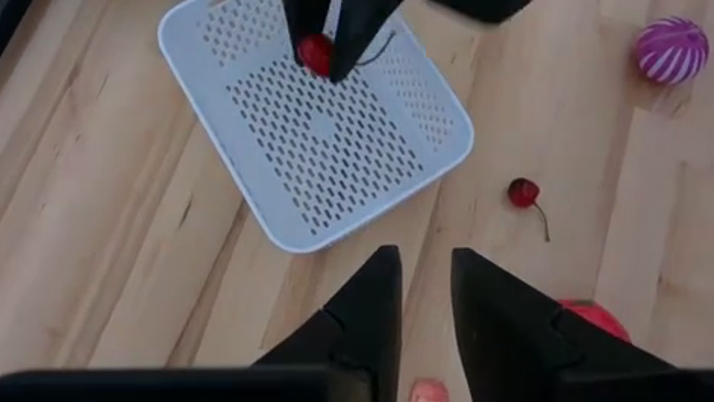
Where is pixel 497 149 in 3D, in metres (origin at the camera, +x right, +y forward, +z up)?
(0.116, 0.396, 0.042)

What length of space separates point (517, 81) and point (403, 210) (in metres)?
0.149

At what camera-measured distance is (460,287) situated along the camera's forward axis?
0.315ft

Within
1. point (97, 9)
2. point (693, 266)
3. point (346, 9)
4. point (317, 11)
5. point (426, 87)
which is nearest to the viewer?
point (346, 9)

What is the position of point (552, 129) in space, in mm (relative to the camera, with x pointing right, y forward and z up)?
(163, 399, 59)

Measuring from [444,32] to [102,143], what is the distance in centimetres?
29.8

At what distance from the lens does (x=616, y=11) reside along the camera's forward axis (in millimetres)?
422

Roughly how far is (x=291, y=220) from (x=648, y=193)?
0.943 ft

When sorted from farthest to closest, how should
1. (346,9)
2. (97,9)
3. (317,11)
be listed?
(97,9), (317,11), (346,9)

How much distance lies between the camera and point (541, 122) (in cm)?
40.0

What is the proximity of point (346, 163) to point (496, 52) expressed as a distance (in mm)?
163

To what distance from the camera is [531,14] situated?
1.384 feet

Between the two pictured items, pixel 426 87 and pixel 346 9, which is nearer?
pixel 346 9

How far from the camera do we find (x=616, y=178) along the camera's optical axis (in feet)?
1.276

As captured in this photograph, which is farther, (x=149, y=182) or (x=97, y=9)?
(x=97, y=9)

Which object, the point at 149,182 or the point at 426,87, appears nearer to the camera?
the point at 426,87

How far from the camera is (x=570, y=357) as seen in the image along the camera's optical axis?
0.060 m

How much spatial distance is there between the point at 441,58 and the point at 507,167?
0.109 m

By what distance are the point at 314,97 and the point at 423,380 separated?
235 mm

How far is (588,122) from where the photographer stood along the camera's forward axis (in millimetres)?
400

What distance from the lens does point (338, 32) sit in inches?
9.83

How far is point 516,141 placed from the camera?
0.397m

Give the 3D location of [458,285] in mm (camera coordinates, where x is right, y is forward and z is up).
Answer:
(20, 96, -17)
